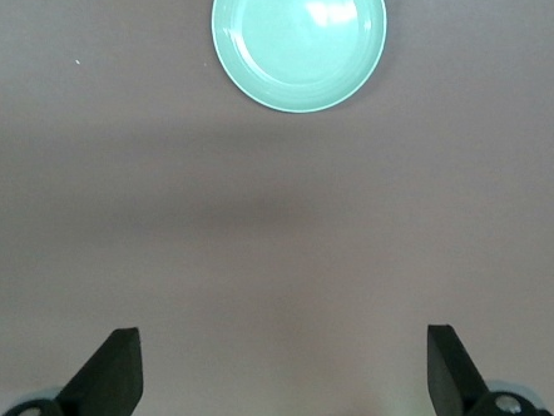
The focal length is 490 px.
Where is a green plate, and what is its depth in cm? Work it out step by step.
Position in the image: (298, 23)
Edge pixels: (212, 22), (386, 22)
Apparent size = 386 - 212 = 174 px
Real size ≈ 19.9 cm
Distance from the camera = focal length * real size / apparent size = 490 * 19.9 / 174 = 56.0 cm
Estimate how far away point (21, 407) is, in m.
0.104
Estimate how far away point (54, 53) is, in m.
0.591
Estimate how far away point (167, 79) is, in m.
0.592
